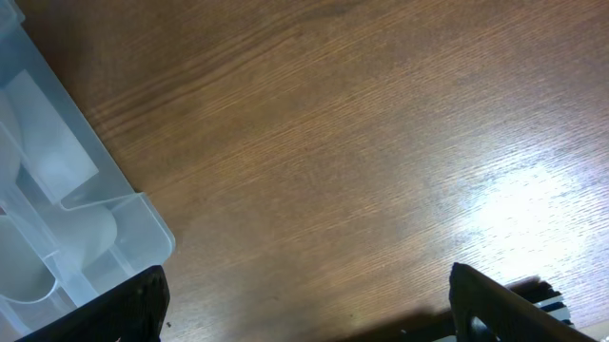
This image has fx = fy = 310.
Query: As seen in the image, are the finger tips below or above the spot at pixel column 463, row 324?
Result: above
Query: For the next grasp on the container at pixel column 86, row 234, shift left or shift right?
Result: left
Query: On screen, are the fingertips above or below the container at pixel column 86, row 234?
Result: below
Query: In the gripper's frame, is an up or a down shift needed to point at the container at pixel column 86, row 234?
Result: down
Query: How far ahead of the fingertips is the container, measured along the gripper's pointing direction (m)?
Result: 0.15
